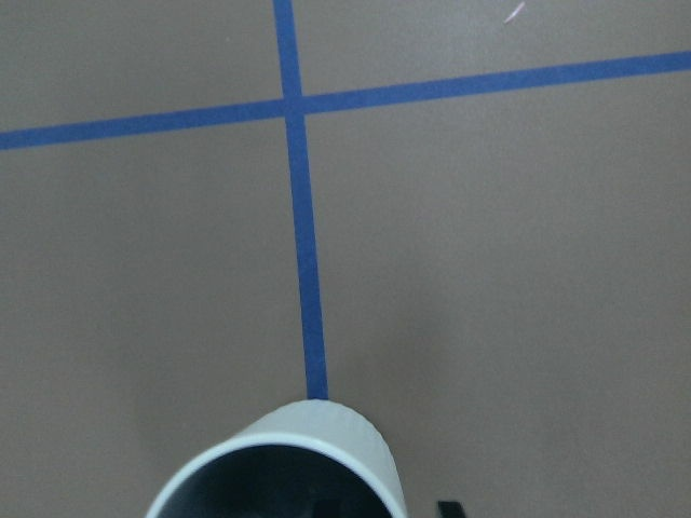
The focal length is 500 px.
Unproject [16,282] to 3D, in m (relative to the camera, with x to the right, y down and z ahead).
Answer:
(-0.161, 0.012, 0.243)

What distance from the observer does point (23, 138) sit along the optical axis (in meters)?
0.25

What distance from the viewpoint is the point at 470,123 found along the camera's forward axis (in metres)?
0.24

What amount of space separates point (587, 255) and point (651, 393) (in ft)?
0.22

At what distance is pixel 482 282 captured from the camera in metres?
0.23

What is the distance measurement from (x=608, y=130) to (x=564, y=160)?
2.7 centimetres

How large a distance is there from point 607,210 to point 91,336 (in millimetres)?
252

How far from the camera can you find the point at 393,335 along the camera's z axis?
0.23m

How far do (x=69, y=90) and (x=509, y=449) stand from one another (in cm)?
27.6

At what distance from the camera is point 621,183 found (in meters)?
0.24

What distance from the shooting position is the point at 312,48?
0.827 ft

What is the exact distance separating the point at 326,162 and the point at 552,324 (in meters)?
0.13

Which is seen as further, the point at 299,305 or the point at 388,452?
the point at 299,305

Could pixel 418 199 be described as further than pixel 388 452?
Yes

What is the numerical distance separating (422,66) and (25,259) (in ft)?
0.71

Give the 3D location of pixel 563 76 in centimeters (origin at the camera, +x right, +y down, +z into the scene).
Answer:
(10.6, -8.9, 24.5)

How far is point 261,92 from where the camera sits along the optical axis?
250 millimetres

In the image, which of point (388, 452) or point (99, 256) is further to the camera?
point (99, 256)

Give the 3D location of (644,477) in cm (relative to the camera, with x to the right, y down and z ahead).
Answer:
(13.2, 9.8, 22.1)

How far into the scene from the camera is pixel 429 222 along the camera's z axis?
23.9cm

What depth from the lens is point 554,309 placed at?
23.1 cm
